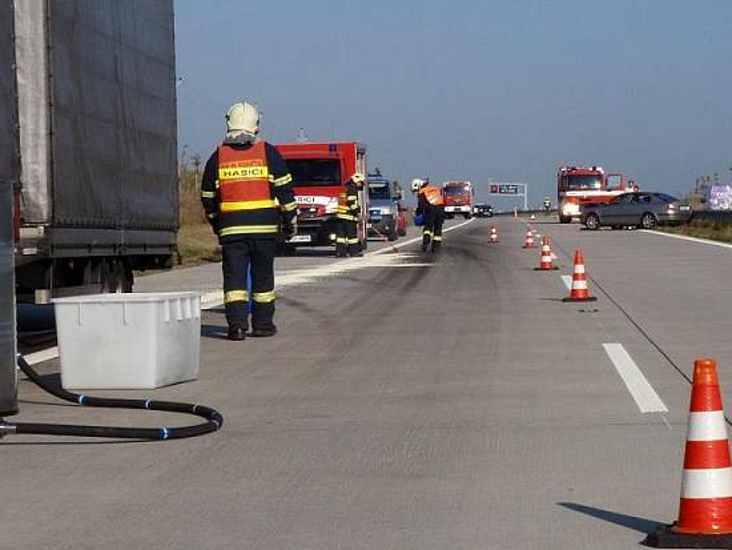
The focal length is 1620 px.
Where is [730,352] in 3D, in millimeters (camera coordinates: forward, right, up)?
(13749, 3087, -655)

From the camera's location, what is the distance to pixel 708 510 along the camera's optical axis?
640 cm

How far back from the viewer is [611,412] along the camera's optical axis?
10231mm

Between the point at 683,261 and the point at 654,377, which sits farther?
the point at 683,261

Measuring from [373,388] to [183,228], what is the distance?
121 ft

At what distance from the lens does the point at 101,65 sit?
15.3 metres

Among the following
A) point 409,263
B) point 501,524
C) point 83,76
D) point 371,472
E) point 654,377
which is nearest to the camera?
point 501,524

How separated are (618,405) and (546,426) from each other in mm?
998

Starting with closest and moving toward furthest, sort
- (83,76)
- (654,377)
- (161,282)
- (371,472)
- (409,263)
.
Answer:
1. (371,472)
2. (654,377)
3. (83,76)
4. (161,282)
5. (409,263)

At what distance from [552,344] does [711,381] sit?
8153mm

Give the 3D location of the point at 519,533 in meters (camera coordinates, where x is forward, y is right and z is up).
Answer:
(6.75, 0.64, -1.07)

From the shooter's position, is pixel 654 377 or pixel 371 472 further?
pixel 654 377

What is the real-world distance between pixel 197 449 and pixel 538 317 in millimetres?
9216

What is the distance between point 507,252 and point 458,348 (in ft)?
81.2

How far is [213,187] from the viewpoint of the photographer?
15.7m

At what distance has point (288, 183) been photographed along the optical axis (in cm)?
1570

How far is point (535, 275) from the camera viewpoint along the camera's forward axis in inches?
1080

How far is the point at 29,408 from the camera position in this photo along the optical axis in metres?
11.1

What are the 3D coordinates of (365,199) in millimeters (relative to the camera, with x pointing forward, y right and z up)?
(40718, -17, 1903)

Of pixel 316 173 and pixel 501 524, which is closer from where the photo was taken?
pixel 501 524

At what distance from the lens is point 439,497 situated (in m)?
7.57

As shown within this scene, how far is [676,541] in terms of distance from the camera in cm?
637

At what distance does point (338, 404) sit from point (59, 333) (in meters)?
2.30
